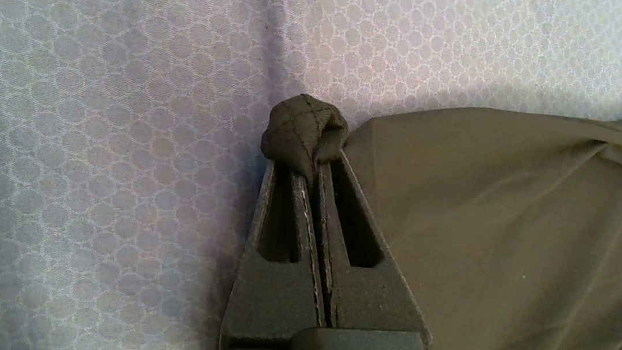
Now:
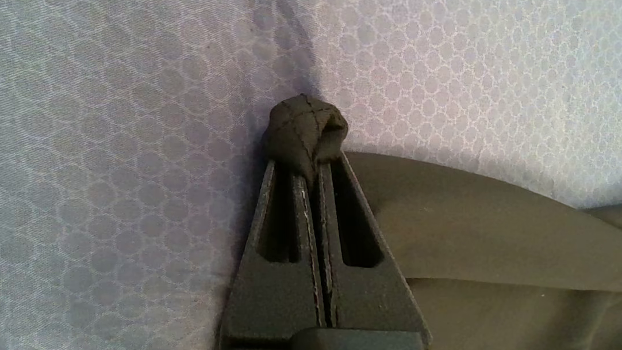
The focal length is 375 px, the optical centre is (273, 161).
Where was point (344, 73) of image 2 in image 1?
[334, 72]
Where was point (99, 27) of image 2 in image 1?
[124, 32]
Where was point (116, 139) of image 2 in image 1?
[136, 127]
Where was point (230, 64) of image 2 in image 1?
[234, 63]
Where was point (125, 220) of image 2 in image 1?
[143, 197]
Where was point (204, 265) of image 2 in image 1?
[211, 239]
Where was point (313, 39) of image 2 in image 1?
[306, 42]
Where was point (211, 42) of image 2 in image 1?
[218, 43]
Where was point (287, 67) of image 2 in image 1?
[283, 66]
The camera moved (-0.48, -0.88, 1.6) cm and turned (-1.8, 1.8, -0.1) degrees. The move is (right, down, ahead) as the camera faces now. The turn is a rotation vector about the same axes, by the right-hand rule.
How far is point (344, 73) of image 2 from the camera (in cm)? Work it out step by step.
Same point in image 1: (334, 72)
Lens distortion: small
With the camera's turn undone = (334, 72) rotated by (1.8, -1.8, 0.1) degrees = (323, 60)
Parallax in x = 323 − 344 = -21 px
Pixels from centre = 323 − 273 = 50 px
Depth = (focal length × move right − pixels from centre × move ahead) / parallax = (375 × (-0.48) − 50 × 1.6) / (-21) = (-180 − 80) / (-21) = -260 / (-21) = 12.4 cm
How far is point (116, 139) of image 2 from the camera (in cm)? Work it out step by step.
Same point in image 1: (136, 127)
Lens distortion: small
With the camera's turn undone = (136, 127) rotated by (1.8, -1.8, 0.1) degrees = (122, 114)
Parallax in y = 114 − 139 = -25 px
Pixels from centre = 114 − 161 = -47 px
Depth = (focal length × move down − pixels from centre × move ahead) / parallax = (375 × (-0.88) − (-47) × 1.6) / (-25) = (-330 − (-75.2)) / (-25) = -254.8 / (-25) = 10.2 cm
